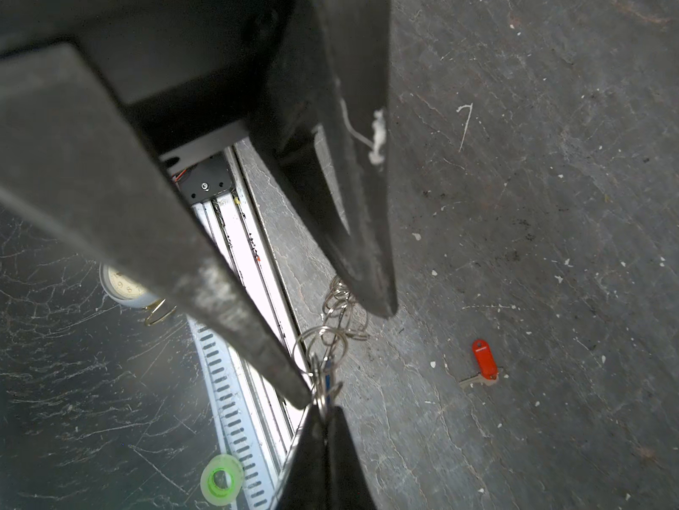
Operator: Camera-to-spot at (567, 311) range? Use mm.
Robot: 398
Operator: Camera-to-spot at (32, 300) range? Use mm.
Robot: 365
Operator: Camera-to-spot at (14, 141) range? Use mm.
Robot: 35
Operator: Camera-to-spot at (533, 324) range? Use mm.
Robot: 395
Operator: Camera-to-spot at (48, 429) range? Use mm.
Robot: 354
